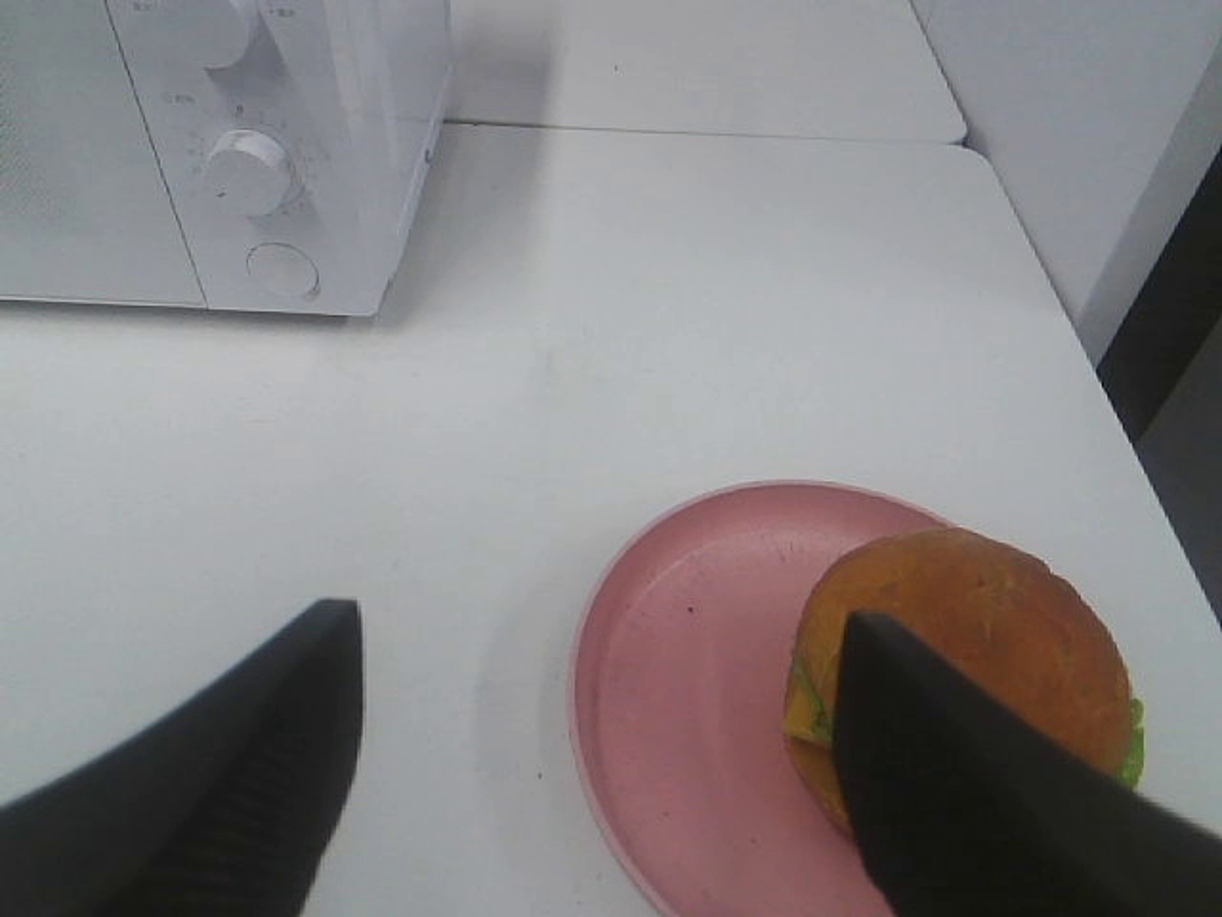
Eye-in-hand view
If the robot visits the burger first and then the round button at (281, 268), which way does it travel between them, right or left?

Left

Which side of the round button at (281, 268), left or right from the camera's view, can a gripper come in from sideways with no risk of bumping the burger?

Left

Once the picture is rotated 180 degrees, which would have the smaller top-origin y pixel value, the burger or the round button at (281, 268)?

The burger

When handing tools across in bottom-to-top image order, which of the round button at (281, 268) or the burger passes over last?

The round button

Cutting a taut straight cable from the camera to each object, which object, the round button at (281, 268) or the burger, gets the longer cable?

The round button

